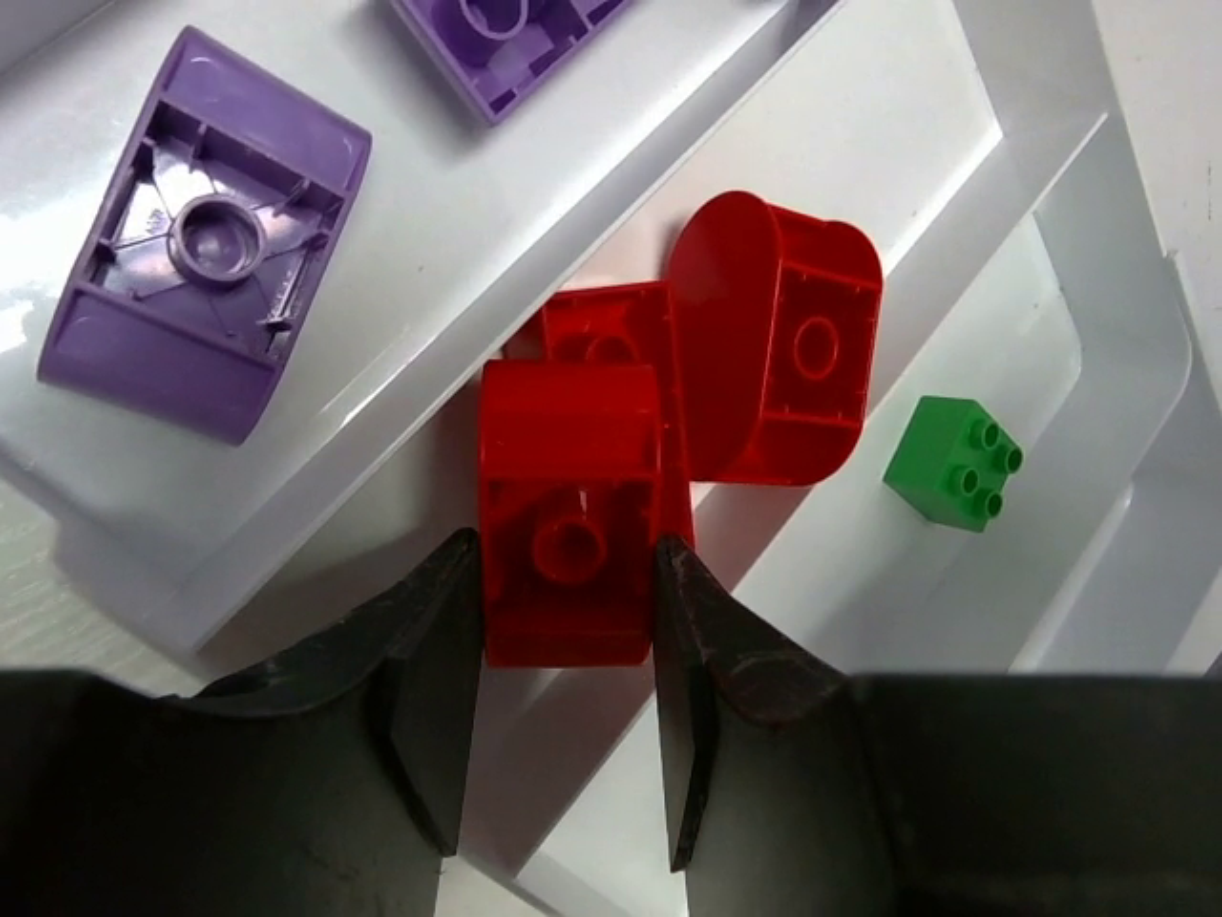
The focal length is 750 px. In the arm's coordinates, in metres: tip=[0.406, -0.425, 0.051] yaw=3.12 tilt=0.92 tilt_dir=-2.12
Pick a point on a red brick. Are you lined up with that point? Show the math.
Red brick: at (569, 478)
Where the gripper would land, going straight down: (569, 550)
Offset right in the image ≈ -0.009 m
Offset up in the image ≈ 0.018 m
Image right, in the arm's axes = (cos(yaw), sin(yaw)) = (cos(3.12), sin(3.12)) = (-1.000, 0.022)
Image up, in the arm's axes = (-sin(yaw), cos(yaw)) = (-0.022, -1.000)
Move = offset right × image right + offset up × image up = -0.009 × (-1.000, 0.022) + 0.018 × (-0.022, -1.000) = (0.009, -0.018) m
Target = tip + move = (0.406, -0.425) + (0.009, -0.018) = (0.415, -0.443) m
Distance to move = √(0.009² + (-0.018)²) = 0.02012 m
Lined up (within 0.02 m)? 0.02012 ≥ 0.02, so no
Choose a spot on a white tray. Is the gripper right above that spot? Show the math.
White tray: at (1146, 442)
Where the gripper would land, going straight down: (569, 550)
Offset right in the image ≈ 0.218 m
Offset up in the image ≈ 0.012 m
Image right, in the arm's axes = (cos(yaw), sin(yaw)) = (cos(3.12), sin(3.12)) = (-1.000, 0.022)
Image up, in the arm's axes = (-sin(yaw), cos(yaw)) = (-0.022, -1.000)
Move = offset right × image right + offset up × image up = 0.218 × (-1.000, 0.022) + 0.012 × (-0.022, -1.000) = (-0.218, -0.007) m
Target = tip + move = (0.406, -0.425) + (-0.218, -0.007) = (0.188, -0.432) m
Distance to move = √((-0.218)² + (-0.007)²) = 0.218 m
Lined up (within 0.02 m)? 0.218 ≥ 0.02, so no
